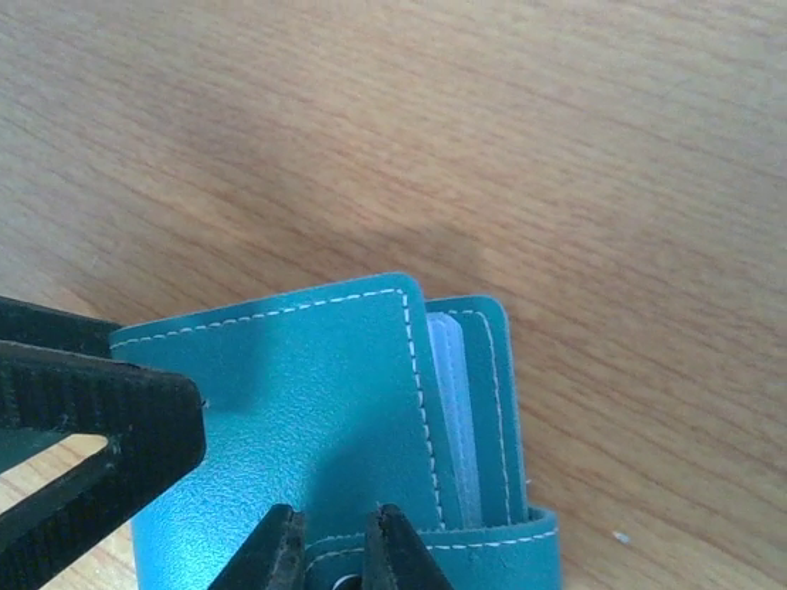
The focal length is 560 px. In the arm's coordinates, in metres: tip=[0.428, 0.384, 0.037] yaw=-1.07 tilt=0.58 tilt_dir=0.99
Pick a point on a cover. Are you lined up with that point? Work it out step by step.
Cover: at (307, 397)
Where the gripper would land: (341, 526)
Gap right in the picture ≈ -0.006 m
Gap up in the picture ≈ 0.022 m
Picture right, in the arm's axes = (cos(yaw), sin(yaw)) = (cos(-1.07), sin(-1.07)) = (0.480, -0.877)
Picture up, in the arm's axes = (-sin(yaw), cos(yaw)) = (0.877, 0.480)
Move = gap right × picture right + gap up × picture up = -0.006 × (0.480, -0.877) + 0.022 × (0.877, 0.480) = (0.016, 0.016) m
Goal = tip + move = (0.428, 0.384) + (0.016, 0.016) = (0.444, 0.400) m
Distance to move = √(0.016² + 0.016²) = 0.023 m
Lined up (within 0.02 m)? 0.023 ≥ 0.02, so no
